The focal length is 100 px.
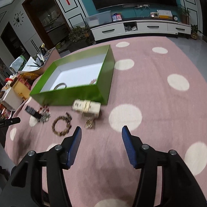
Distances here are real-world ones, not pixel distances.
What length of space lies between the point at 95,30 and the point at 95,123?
5.997ft

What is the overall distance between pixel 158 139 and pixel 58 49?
341.8 centimetres

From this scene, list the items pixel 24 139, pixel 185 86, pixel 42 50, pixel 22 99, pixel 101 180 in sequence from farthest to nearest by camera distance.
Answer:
pixel 42 50 → pixel 22 99 → pixel 24 139 → pixel 185 86 → pixel 101 180

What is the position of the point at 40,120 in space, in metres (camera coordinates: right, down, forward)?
(-0.211, 0.056, 0.279)

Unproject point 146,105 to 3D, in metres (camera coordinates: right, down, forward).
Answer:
(0.098, 0.005, 0.209)

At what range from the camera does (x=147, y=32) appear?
129.2 cm

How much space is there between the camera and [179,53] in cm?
28.1

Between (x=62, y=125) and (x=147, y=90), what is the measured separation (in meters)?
0.246

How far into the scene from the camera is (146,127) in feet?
0.594

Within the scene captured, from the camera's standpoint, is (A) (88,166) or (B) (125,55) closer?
(A) (88,166)

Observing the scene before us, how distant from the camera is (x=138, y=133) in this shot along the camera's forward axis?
0.588 ft

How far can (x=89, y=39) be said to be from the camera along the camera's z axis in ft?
5.440

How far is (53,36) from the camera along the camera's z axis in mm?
2304

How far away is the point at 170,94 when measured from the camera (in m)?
0.202

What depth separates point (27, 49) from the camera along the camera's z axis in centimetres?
197.7

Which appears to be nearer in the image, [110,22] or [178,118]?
[178,118]

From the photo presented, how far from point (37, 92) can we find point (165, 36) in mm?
2138
